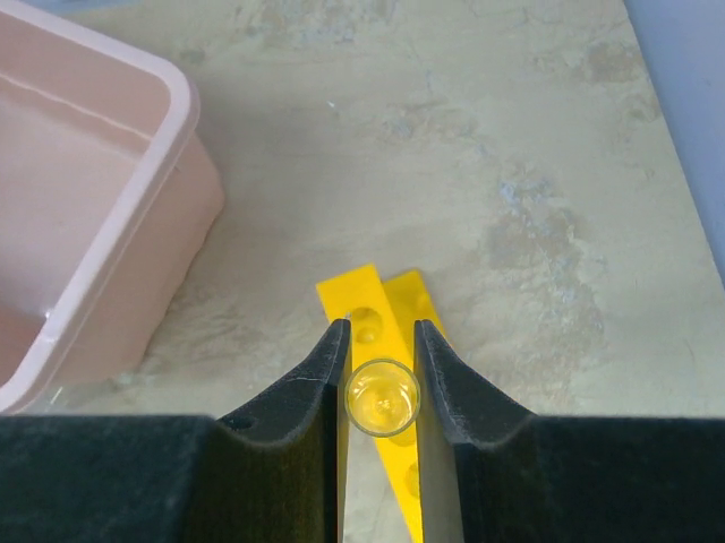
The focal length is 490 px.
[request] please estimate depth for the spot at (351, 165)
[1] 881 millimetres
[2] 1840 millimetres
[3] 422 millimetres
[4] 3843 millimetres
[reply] [3]
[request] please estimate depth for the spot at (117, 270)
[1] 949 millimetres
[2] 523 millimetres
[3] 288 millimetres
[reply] [3]
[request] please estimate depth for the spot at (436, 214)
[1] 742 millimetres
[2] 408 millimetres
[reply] [2]
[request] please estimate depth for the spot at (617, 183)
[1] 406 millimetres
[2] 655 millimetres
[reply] [1]
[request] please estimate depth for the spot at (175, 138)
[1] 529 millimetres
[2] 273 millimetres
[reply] [2]
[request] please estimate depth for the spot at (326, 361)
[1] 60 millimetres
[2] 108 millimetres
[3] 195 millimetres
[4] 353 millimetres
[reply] [2]
